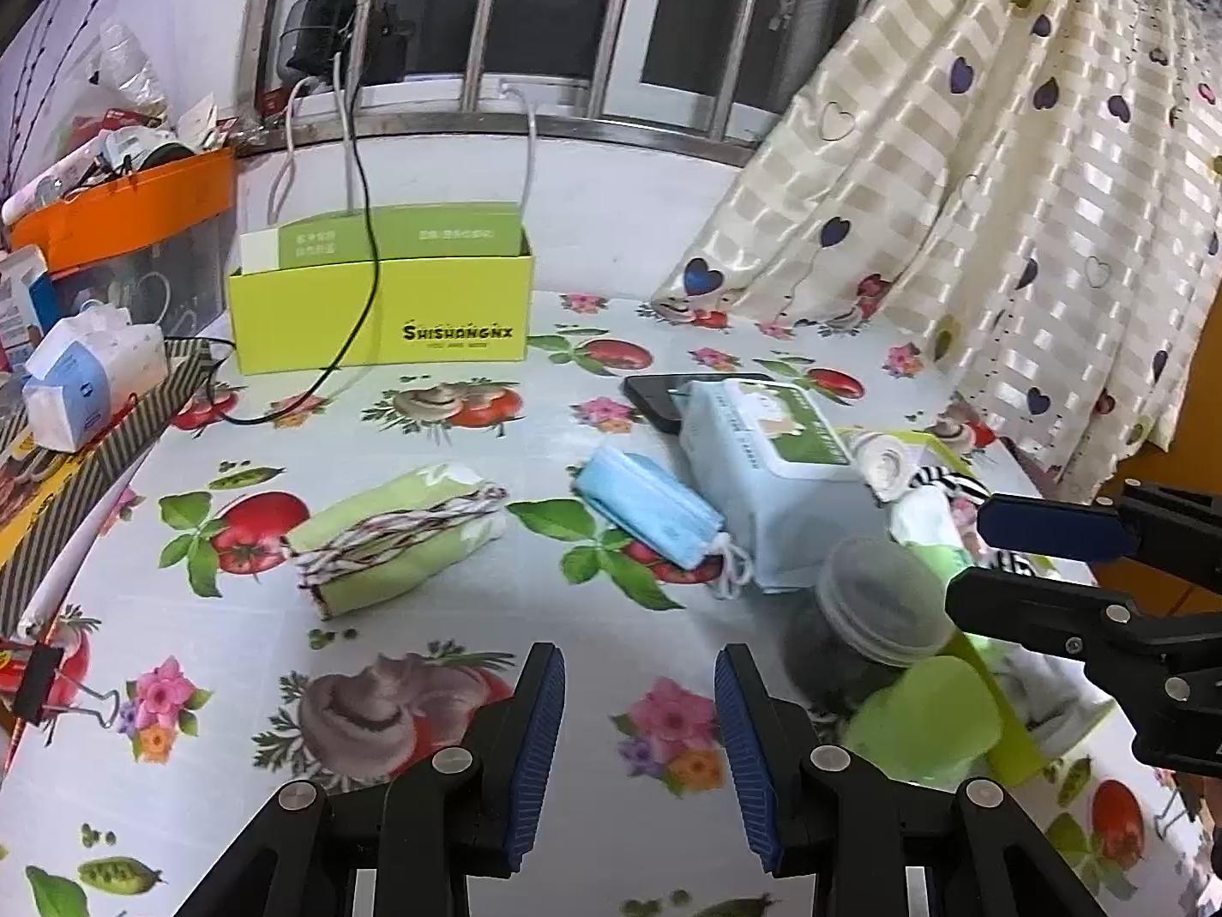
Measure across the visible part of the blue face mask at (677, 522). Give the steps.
Actual size ≈ 10.7 cm
Edges: (589, 461), (745, 569)
Size in pixels = sqrt((745 - 589)^2 + (569 - 461)^2) = 190 px
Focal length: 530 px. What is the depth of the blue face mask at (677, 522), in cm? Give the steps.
Distance from the camera = focal length * actual size / size in pixels = 530 * 10.7 / 190 = 29.8 cm
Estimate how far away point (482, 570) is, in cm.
26.2
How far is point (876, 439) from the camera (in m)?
0.307
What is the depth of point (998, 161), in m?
0.455
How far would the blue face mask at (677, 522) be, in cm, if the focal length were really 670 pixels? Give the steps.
Distance from the camera = focal length * actual size / size in pixels = 670 * 10.7 / 190 = 37.7 cm
